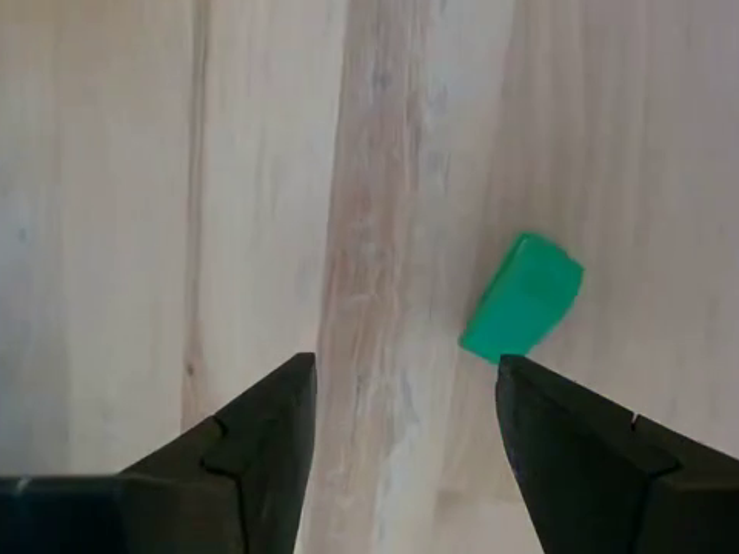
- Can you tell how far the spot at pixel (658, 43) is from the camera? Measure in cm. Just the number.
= 13.7
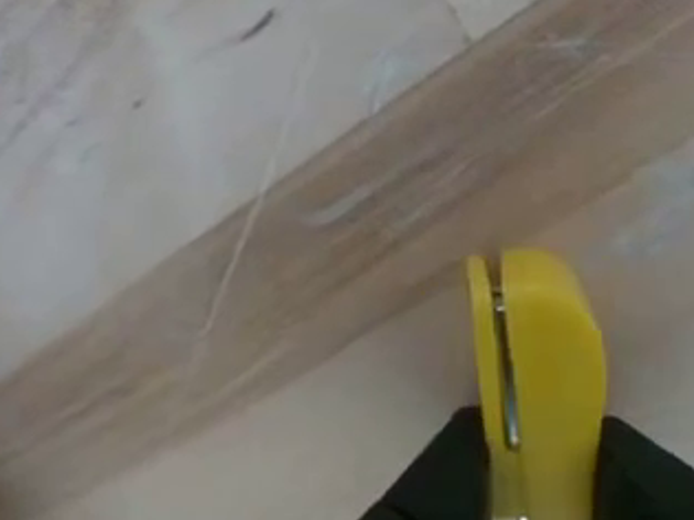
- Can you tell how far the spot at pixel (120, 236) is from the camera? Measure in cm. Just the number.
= 11.4
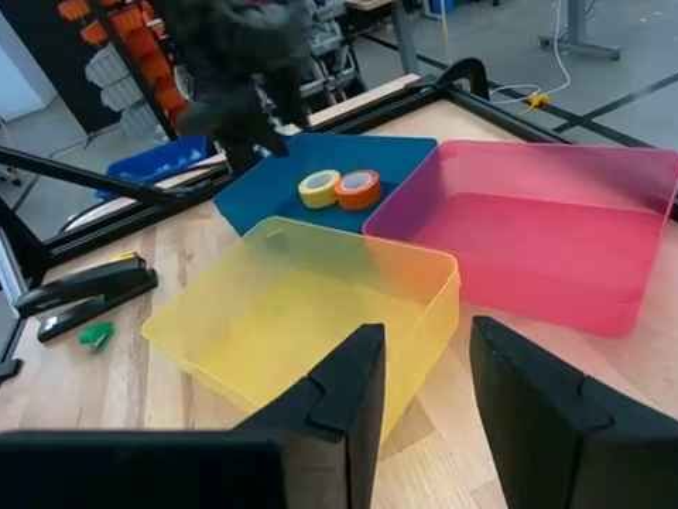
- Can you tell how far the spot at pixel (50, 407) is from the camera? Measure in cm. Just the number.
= 50.6
